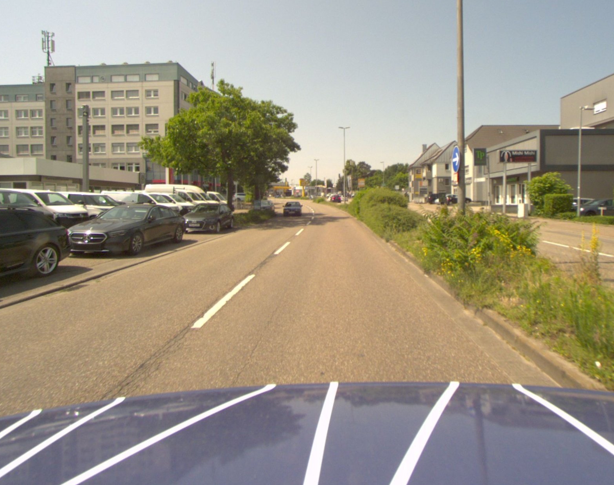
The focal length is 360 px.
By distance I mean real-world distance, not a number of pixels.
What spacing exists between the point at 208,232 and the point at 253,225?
4.81 m

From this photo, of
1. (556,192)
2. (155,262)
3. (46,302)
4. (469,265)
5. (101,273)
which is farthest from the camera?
(556,192)

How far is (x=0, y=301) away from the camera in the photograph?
6.88m

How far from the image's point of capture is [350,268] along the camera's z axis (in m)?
8.85

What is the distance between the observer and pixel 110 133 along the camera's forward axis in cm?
6101

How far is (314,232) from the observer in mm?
18169

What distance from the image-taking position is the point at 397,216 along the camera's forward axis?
45.1 feet

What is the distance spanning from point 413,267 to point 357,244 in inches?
197

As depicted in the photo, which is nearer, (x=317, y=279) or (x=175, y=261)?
(x=317, y=279)

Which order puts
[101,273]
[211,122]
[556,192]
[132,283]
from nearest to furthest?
[132,283] → [101,273] → [211,122] → [556,192]

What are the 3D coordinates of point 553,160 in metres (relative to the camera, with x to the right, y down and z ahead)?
(22.43, -7.36, 29.98)

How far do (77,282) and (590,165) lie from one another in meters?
38.0

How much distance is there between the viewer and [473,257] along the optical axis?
20.4ft

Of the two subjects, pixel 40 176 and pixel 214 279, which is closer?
pixel 214 279

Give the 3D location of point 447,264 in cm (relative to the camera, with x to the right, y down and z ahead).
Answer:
(254, 38, 625)

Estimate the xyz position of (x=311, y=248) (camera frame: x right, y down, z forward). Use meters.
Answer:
(0.21, 0.16, 12.60)

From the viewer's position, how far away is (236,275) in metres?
8.43

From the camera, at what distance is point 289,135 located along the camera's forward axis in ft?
79.7

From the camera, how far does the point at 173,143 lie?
1950 centimetres

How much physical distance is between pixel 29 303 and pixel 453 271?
7.17 m

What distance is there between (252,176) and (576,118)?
38.0 m

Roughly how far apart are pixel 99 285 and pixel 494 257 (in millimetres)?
7972

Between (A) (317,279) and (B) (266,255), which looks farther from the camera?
(B) (266,255)
